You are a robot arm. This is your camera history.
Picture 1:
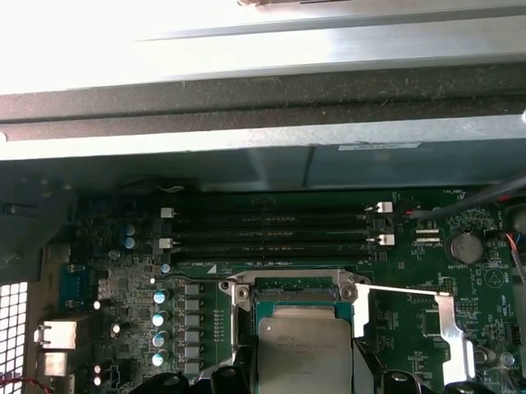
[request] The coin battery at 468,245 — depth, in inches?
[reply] ~8.3 in
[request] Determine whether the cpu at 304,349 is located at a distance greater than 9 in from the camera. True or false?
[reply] False
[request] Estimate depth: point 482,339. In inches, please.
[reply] ~8.2 in
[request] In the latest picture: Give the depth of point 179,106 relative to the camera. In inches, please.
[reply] ~3.3 in
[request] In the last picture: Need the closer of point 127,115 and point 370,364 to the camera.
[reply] Point 127,115
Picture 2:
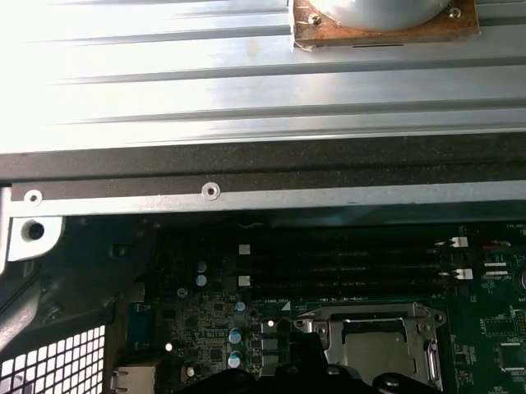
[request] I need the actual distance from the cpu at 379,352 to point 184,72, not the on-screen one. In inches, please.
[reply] ~10.5 in
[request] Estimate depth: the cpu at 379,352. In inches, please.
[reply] ~8.2 in
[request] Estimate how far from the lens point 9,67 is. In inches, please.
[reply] ~11.4 in
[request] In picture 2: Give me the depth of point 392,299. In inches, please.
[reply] ~8.8 in
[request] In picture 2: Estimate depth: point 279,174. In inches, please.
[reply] ~3.5 in
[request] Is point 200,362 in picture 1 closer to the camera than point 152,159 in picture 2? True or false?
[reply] False
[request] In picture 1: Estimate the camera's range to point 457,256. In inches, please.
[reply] ~8.3 in
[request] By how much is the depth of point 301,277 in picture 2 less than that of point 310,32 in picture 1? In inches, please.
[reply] 1.5 in
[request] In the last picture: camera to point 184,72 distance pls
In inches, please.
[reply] ~11.2 in
